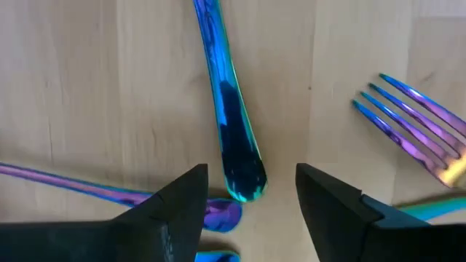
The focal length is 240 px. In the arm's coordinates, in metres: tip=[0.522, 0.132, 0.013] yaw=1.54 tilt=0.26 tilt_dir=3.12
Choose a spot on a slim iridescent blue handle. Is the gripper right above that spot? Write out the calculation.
Slim iridescent blue handle: pixel (231, 126)
Spot straight below the gripper: (256, 173)
Gap right in the picture ≈ -0.011 m
Gap up in the picture ≈ 0.023 m
Picture right, in the arm's axes = (cos(yaw), sin(yaw)) = (cos(1.54), sin(1.54)) = (0.031, 1.000)
Picture up, in the arm's axes = (-sin(yaw), cos(yaw)) = (-1.000, 0.031)
Move = gap right × picture right + gap up × picture up = -0.011 × (0.031, 1.000) + 0.023 × (-1.000, 0.031) = (-0.023, -0.010) m
New position = tip + move = (0.522, 0.132) + (-0.023, -0.010) = (0.499, 0.122) m
Distance to move = √((-0.023)² + (-0.010)²) = 0.025 m
Lined up (within 0.02 m)? 0.025 ≥ 0.02, so no
